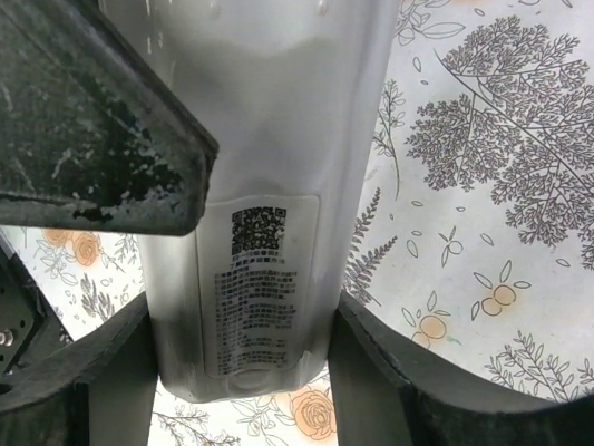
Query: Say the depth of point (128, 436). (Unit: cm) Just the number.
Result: 10.0
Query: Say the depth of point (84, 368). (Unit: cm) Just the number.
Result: 8.2
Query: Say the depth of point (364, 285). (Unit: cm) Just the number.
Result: 26.6
